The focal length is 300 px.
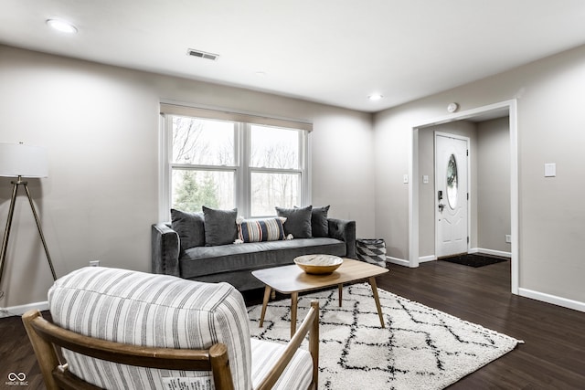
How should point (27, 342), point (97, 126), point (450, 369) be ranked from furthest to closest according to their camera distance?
point (97, 126) → point (27, 342) → point (450, 369)

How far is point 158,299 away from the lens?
0.67m

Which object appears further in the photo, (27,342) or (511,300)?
(511,300)

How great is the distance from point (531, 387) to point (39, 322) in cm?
232

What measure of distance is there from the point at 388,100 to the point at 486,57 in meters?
1.48

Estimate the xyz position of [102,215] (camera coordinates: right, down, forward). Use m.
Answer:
(-1.96, 0.21, 3.12)

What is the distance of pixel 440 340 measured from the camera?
2.21 meters

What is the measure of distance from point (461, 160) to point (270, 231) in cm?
385

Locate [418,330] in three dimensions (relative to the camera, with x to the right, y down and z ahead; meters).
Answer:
(0.99, 1.06, 2.37)

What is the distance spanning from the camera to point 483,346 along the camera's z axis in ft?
6.95

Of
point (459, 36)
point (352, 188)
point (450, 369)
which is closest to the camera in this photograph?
point (450, 369)

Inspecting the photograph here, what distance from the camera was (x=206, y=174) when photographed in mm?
3775

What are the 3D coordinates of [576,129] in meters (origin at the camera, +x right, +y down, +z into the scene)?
(2.67, -0.62, 2.84)

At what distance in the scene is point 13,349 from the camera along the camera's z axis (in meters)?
2.12

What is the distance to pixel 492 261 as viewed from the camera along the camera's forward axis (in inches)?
189

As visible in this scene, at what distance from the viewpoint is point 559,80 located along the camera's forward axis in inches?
116

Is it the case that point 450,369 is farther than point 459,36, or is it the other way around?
point 459,36

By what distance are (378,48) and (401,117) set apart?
6.42ft

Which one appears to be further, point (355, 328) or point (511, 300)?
point (511, 300)

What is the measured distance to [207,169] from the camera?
12.4 feet

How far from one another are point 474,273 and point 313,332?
3.73 meters

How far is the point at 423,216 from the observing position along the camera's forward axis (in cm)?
474

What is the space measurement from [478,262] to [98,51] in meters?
5.70
